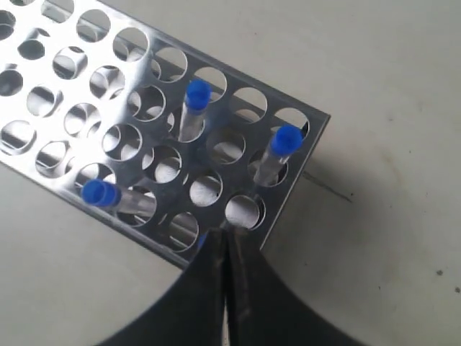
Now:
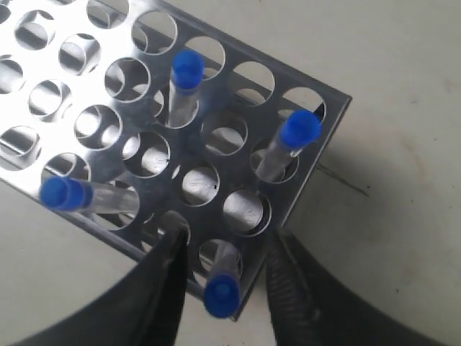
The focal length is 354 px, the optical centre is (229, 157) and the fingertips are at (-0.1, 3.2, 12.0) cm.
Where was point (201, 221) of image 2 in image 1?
[207, 219]
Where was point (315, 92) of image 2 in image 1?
[301, 112]
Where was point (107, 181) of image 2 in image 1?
[129, 186]
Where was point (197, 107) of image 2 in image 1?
[203, 125]
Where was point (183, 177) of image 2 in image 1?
[191, 184]
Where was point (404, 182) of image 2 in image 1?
[383, 190]
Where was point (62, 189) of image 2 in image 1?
[99, 189]
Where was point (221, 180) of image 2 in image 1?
[224, 184]
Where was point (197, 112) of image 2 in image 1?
[204, 129]
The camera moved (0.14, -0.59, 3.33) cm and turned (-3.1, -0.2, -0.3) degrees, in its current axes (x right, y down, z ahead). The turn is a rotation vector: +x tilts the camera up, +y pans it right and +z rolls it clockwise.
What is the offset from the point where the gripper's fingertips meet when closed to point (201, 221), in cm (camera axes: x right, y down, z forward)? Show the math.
Match in image 1: (207, 219)
Lens distortion: small
With the camera's turn undone = (207, 219) rotated by (3.1, 0.2, 0.3) degrees = (208, 199)
Parallax in y = 199 − 221 = -22 px
Pixels from centre = 199 − 157 = 42 px
Depth = (focal length × move down − pixels from centre × move ahead) ÷ parallax = (354 × (-0.59) − 42 × 3.33) ÷ (-22) = (-208.86 − 139.86) ÷ (-22) = -348.72 ÷ (-22) = 15.9 cm
Right of the camera = (x − centre x) × depth ÷ focal length = (201 − 229) × 15.9 ÷ 354 = -1.3 cm
Down from the camera = (y − centre y) × depth ÷ focal length = (221 − 157) × 15.9 ÷ 354 = 2.9 cm
Offset = (right, down, depth) − fingertips = (-1.3, 2.9, 15.9) − (-0.1, 3.2, 12.0) = (-1.2, -0.3, 3.9) cm
If I closed now, would that point be between the fingertips? no
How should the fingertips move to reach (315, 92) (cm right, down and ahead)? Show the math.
Match in image 1: (301, 112)
Lens distortion: small
With the camera's turn undone = (301, 112) rotated by (3.1, 0.2, 0.3) degrees = (303, 93)
Parallax in x = 303 − 315 = -12 px
Pixels from centre = 303 − 229 = 74 px
Depth = (focal length × move right − pixels from centre × move ahead) ÷ parallax = (354 × 0.14 − 74 × 3.33) ÷ (-12) = (49.56 − 246.42) ÷ (-12) = -196.86 ÷ (-12) = 16.4 cm
Right of the camera = (x − centre x) × depth ÷ focal length = (315 − 229) × 16.4 ÷ 354 = 4.0 cm
Down from the camera = (y − centre y) × depth ÷ focal length = (92 − 157) × 16.4 ÷ 354 = -3.0 cm
Offset = (right, down, depth) − fingertips = (4.0, -3.0, 16.4) − (-0.1, 3.2, 12.0) = (4.1, -6.2, 4.4) cm
If I closed now, would that point be between the fingertips? no
